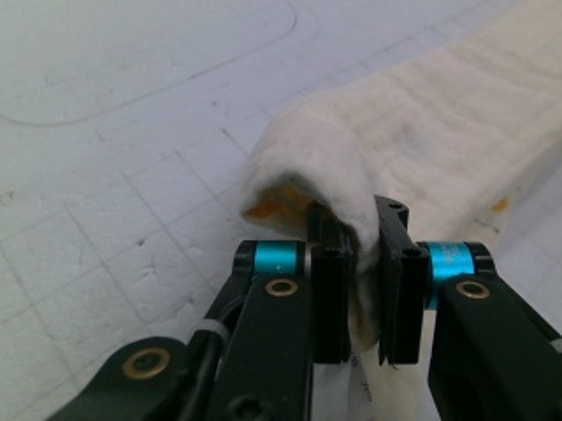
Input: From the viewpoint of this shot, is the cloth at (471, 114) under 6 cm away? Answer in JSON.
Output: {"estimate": false}
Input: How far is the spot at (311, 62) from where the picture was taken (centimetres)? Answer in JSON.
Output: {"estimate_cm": 18}
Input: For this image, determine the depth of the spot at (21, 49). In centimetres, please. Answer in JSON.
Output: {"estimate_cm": 17}
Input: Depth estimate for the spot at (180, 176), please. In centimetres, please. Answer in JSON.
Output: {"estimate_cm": 14}
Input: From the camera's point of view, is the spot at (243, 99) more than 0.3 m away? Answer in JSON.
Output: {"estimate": false}
